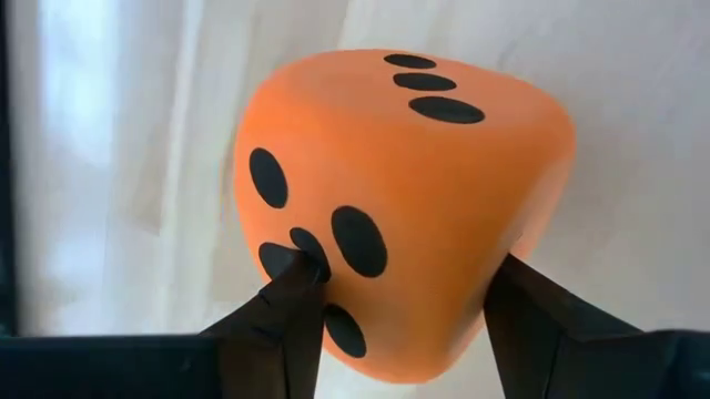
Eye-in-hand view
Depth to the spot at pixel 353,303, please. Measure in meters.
0.089 meters

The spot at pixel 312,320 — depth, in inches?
3.2 inches

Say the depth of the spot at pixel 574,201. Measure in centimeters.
15.3 centimeters

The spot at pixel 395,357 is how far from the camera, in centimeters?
9.1 centimeters

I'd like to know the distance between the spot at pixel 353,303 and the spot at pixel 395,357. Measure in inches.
0.7 inches

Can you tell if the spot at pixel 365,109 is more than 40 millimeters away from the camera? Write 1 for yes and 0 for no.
1

